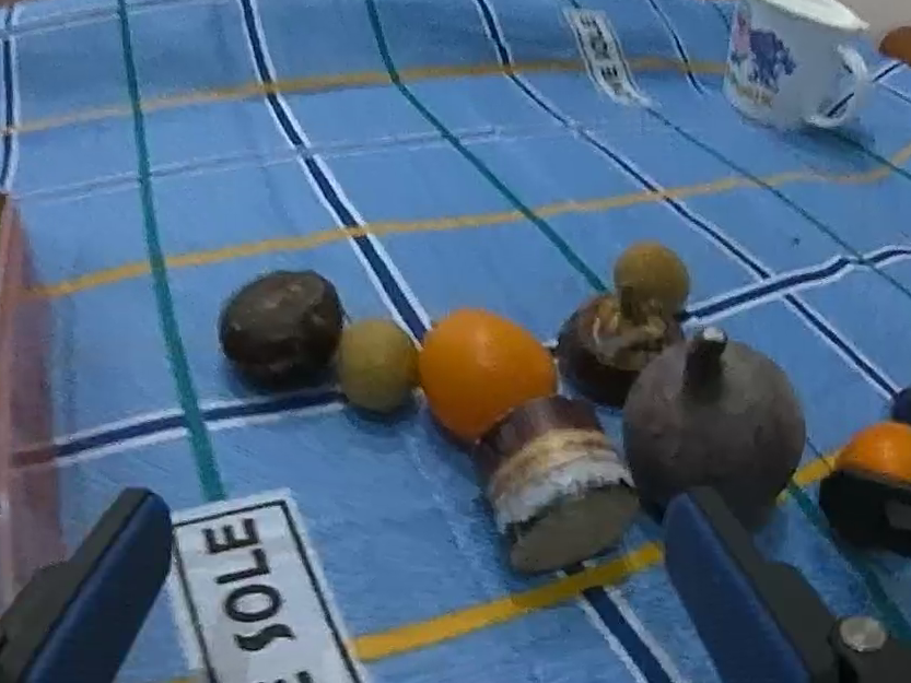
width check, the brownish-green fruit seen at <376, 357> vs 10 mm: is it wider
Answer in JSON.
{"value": true}
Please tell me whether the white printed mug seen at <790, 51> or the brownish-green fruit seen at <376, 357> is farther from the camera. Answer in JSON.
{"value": "white printed mug"}
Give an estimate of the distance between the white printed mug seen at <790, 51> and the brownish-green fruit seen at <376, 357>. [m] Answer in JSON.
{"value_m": 0.381}
